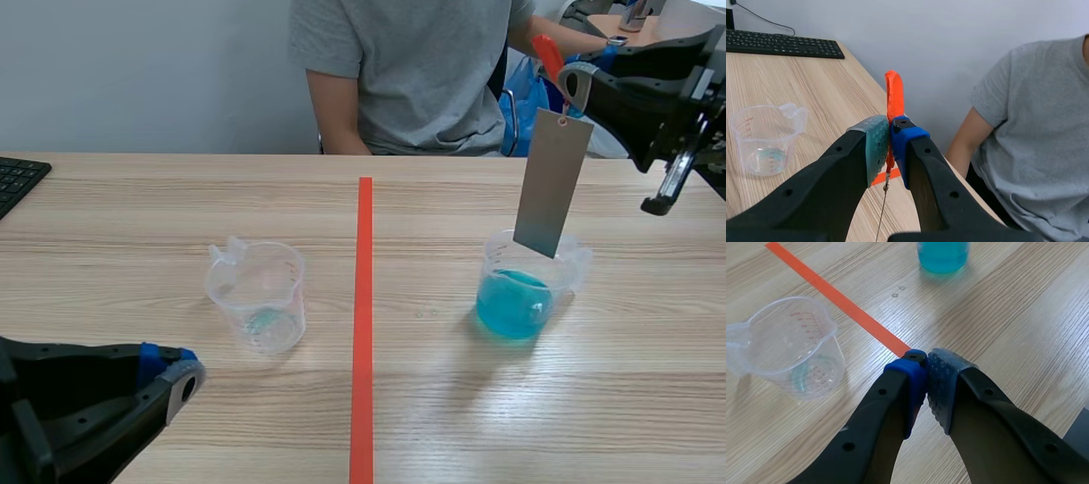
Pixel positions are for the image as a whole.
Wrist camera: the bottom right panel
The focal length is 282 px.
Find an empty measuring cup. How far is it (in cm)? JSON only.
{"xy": [787, 348], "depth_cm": 34.0}
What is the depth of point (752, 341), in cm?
28.8
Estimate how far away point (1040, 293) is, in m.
0.400
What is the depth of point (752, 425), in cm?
31.1
